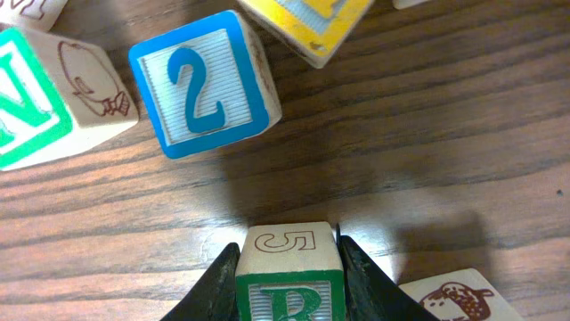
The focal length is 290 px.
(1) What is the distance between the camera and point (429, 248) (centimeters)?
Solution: 10.6 cm
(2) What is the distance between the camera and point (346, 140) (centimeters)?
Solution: 10.1 cm
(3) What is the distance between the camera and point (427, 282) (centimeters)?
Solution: 10.6 cm
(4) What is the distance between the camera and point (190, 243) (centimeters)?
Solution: 11.5 cm
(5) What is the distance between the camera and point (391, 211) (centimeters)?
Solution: 10.5 cm
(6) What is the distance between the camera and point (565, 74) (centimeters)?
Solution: 9.0 cm
